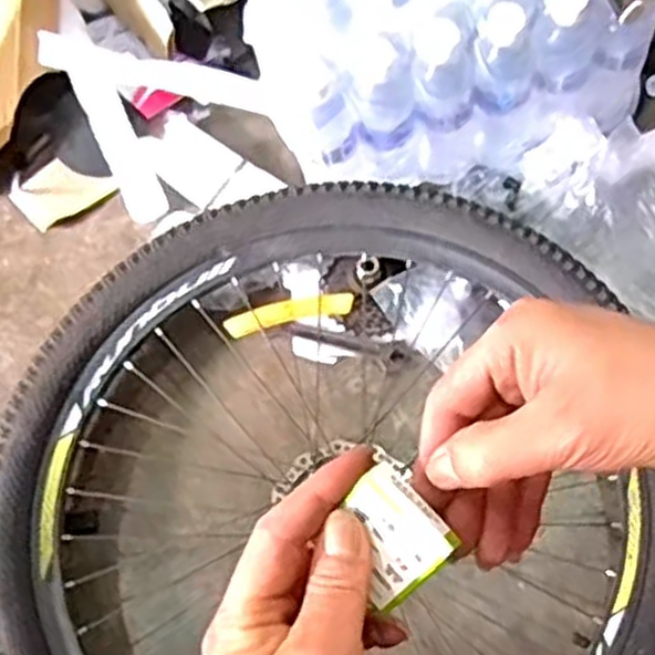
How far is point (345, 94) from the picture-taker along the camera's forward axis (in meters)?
0.829

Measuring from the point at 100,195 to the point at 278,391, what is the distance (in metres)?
0.325

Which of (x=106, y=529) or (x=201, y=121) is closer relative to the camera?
(x=106, y=529)

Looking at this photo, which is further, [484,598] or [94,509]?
[94,509]

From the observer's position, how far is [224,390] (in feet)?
3.083

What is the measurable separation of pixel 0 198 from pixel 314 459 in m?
0.490

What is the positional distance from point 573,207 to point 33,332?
597mm

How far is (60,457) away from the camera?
2.791 feet

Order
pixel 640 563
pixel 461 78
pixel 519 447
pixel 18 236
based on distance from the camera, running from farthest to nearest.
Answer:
1. pixel 18 236
2. pixel 461 78
3. pixel 640 563
4. pixel 519 447

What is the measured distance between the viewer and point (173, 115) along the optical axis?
3.393ft

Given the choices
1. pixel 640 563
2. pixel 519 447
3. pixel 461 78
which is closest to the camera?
pixel 519 447

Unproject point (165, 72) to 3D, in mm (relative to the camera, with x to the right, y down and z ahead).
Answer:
(-175, -278, 1028)

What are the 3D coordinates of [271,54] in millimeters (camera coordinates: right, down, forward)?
(-52, -265, 904)

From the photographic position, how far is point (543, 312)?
0.318 metres

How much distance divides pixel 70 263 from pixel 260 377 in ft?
0.895

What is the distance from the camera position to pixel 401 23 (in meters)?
0.839

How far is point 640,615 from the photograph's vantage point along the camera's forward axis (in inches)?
27.81

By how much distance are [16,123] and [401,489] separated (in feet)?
2.711

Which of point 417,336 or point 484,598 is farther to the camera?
point 417,336

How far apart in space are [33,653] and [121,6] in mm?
714

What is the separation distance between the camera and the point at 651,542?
73.0cm

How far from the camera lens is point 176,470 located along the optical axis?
34.74 inches

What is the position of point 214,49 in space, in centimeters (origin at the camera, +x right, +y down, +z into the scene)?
(-12.5, -31.2, 105.4)
